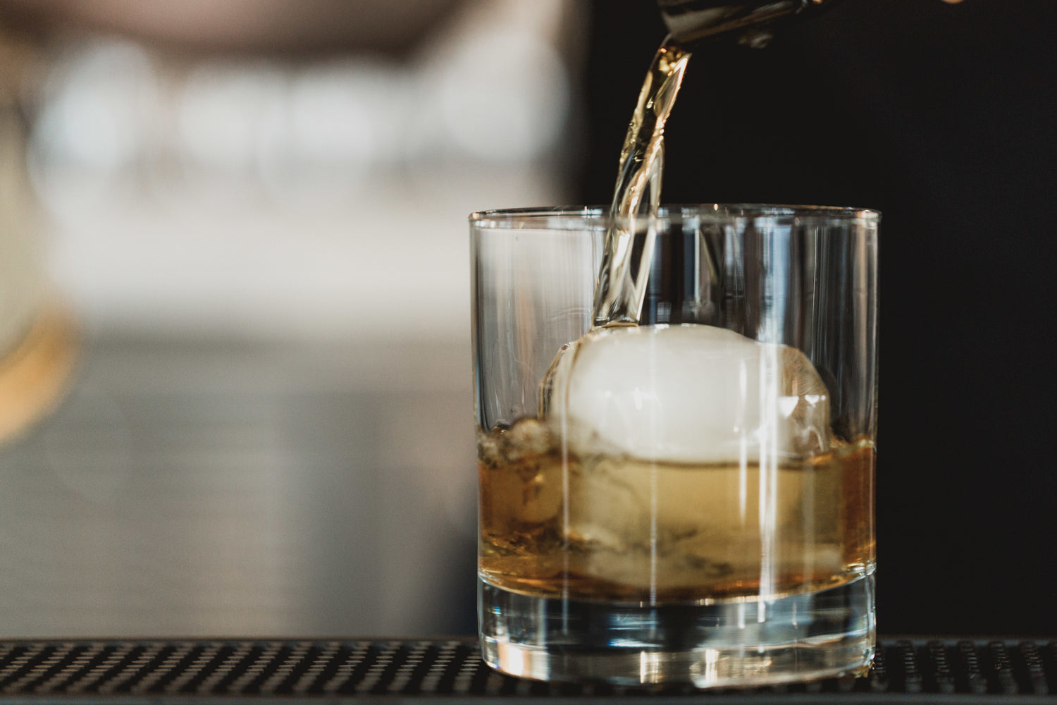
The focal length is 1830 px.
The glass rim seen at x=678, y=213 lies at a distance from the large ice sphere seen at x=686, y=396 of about 44 mm.
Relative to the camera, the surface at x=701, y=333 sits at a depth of 366 mm.
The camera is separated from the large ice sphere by 365 mm.
